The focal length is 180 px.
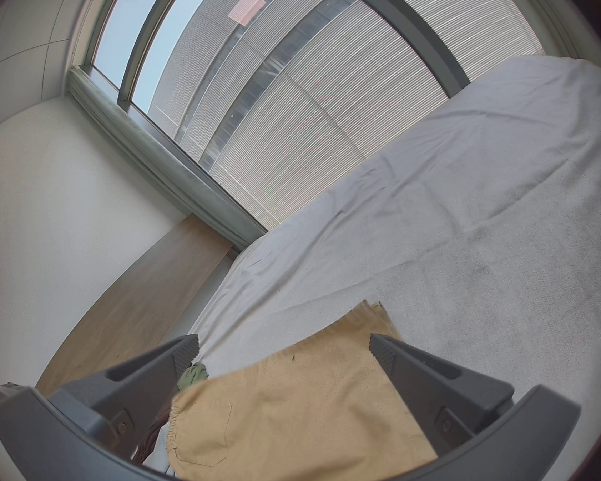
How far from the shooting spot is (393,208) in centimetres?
36.1

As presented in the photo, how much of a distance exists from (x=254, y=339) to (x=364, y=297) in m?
0.266

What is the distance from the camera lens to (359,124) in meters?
0.796

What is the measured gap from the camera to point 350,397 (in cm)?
13.8

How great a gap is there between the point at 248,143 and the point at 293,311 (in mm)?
997

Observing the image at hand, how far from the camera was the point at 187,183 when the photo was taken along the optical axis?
1.022 m

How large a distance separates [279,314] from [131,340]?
33.51 inches

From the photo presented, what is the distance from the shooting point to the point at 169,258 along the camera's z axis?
37.29 inches

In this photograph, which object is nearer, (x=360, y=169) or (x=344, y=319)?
(x=344, y=319)

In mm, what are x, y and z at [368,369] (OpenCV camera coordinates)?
(71, 129, 159)

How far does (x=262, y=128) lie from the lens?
3.025 ft

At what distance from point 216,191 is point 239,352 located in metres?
1.034

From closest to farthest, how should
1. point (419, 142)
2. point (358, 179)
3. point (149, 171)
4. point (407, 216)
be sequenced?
point (407, 216) → point (419, 142) → point (358, 179) → point (149, 171)

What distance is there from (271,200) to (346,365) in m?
1.073

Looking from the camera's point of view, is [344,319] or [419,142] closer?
[344,319]

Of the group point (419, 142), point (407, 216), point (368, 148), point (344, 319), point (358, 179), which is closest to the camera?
point (344, 319)

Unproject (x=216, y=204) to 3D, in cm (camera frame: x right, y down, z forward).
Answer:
(-53.8, -23.3, 110.8)

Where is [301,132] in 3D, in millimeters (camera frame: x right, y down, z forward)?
(13, -565, 894)

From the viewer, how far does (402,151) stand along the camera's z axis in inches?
20.81

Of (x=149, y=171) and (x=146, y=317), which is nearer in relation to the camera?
(x=146, y=317)

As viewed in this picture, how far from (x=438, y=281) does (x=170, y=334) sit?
3.649ft

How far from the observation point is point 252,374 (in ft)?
0.815

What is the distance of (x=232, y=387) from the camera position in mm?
246
